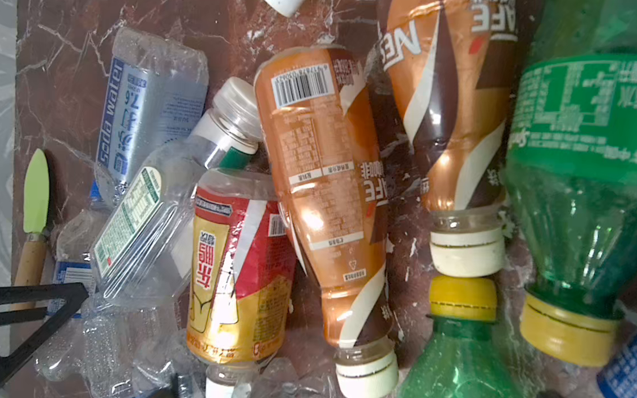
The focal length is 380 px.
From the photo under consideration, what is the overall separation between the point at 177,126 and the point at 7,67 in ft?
1.734

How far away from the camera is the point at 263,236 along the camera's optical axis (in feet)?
0.691

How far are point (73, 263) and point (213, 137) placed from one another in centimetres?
18.2

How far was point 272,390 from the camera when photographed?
0.700ft

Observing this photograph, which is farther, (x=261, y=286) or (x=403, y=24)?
(x=261, y=286)

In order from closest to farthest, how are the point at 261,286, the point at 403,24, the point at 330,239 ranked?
the point at 403,24, the point at 330,239, the point at 261,286

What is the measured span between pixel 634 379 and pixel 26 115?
26.78 inches

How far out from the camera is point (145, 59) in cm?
27.0

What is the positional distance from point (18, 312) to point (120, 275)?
0.473ft

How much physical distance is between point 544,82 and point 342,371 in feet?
0.503

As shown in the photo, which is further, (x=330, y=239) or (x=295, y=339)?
(x=295, y=339)

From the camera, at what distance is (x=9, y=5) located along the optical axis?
0.642 metres

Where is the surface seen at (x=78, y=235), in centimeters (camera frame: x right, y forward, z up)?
(-19.7, 33.8, -2.8)

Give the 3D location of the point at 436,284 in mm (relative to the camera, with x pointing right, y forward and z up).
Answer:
(55, 172, -37)

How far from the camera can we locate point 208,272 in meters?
0.218

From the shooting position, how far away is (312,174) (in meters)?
0.176

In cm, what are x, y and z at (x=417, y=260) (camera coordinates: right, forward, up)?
(5.4, 20.5, -3.1)

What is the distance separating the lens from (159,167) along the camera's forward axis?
257mm

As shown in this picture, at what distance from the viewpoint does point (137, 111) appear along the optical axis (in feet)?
0.913

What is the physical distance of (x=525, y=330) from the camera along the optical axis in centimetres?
13.8

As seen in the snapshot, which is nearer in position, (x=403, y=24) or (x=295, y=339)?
(x=403, y=24)

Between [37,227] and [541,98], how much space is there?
56.3cm

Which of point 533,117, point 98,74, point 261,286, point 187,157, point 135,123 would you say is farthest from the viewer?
point 98,74
